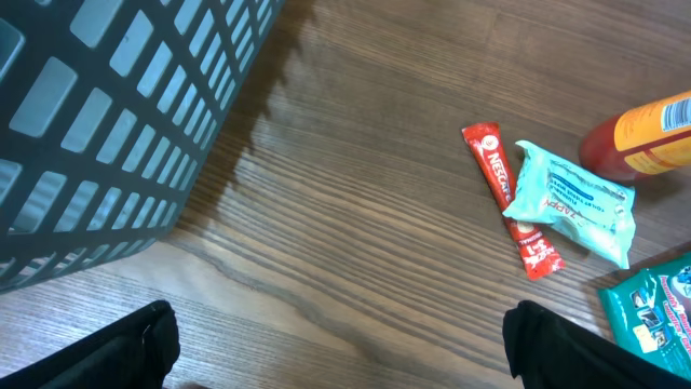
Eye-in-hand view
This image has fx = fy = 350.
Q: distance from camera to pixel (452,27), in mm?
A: 358mm
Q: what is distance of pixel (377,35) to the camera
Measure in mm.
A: 353mm
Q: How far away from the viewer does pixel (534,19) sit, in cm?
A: 36.5cm
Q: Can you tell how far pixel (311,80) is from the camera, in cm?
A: 34.2cm
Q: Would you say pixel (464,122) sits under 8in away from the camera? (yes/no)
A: No
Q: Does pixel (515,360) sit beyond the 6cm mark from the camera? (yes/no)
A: Yes
